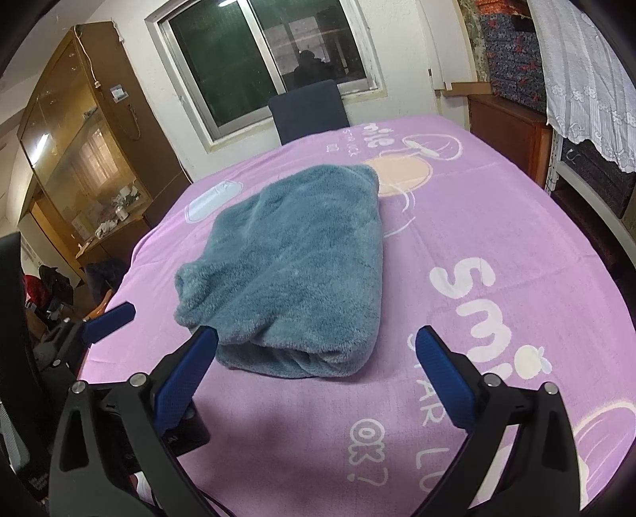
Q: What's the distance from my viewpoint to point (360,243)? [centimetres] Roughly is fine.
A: Depth: 19 centimetres.
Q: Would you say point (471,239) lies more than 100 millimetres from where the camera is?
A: yep
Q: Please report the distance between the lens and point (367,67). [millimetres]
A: Close to 1043 millimetres.
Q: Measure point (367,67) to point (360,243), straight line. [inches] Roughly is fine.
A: Just about 55 inches.
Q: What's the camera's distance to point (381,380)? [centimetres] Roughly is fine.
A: It's roughly 18 centimetres from the lens.
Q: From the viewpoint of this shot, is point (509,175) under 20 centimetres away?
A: nope
